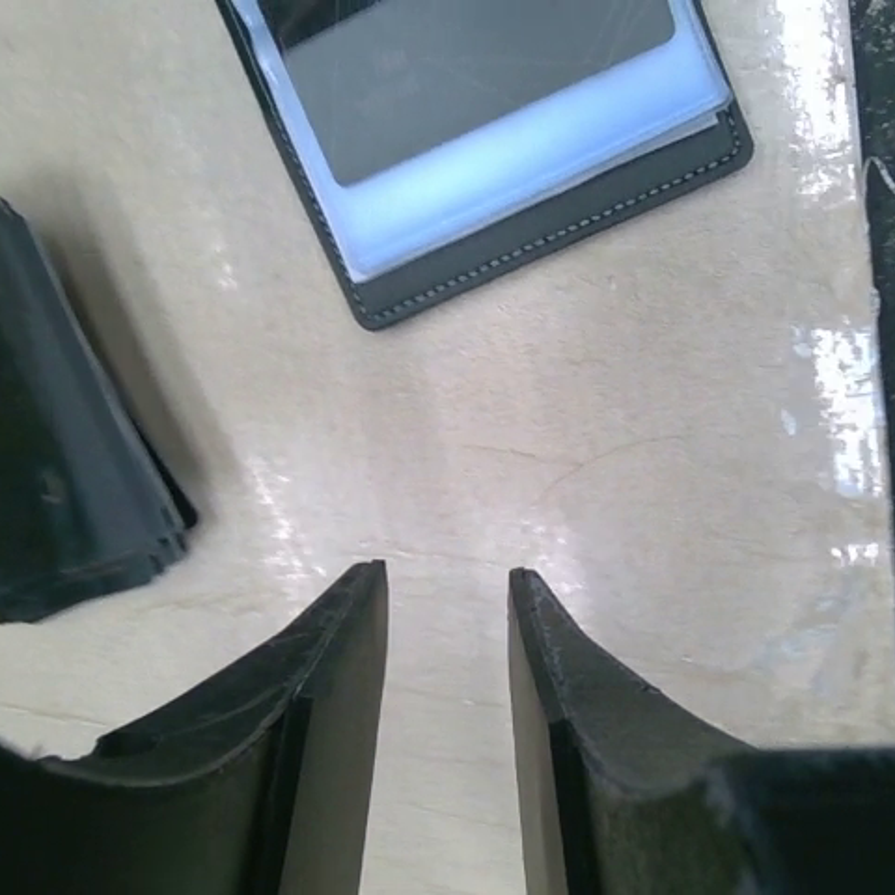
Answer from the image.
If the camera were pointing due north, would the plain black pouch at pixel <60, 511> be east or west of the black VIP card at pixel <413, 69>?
West
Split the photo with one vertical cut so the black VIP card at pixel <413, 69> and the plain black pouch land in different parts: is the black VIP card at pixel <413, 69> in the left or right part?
Right
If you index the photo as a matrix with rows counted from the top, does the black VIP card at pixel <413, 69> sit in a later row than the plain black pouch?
No
